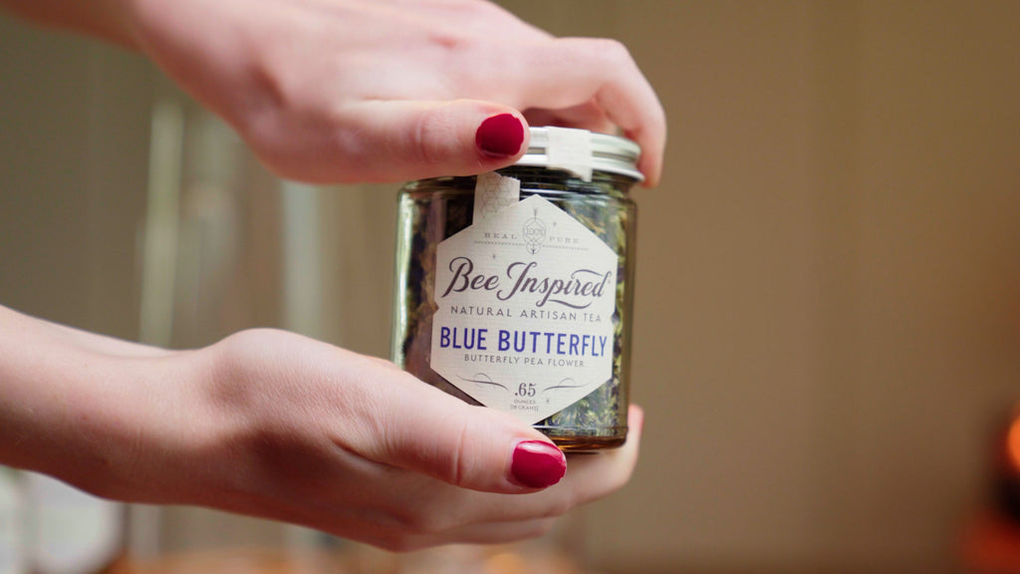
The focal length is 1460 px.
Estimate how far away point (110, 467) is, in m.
0.391
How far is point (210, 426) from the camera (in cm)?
38.6
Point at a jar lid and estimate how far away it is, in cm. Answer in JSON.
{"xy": [582, 152], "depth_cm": 41.6}
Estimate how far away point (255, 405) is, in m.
0.380
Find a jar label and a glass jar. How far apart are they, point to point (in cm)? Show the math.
Jar label: at (524, 310), depth ≈ 40.2 cm
Glass jar: at (524, 284), depth ≈ 40.2 cm
Offset across the image ≈ 0.7 cm
Depth offset = 40.2 - 40.2 = 0.0 cm
Total distance = √(offset across the image² + depth offset²) = √(0.7² + 0.0²) = 0.7 cm
